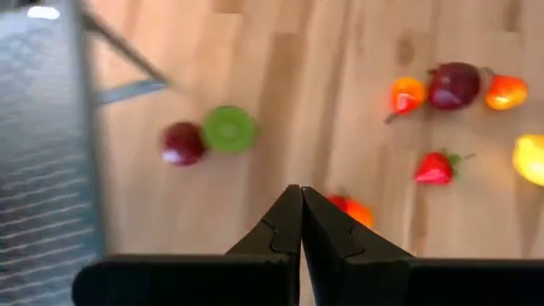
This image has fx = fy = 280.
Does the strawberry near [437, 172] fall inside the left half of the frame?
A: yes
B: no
B

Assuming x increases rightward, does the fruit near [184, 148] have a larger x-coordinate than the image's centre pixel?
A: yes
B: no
B

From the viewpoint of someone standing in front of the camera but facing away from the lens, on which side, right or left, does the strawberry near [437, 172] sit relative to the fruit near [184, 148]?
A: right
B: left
A

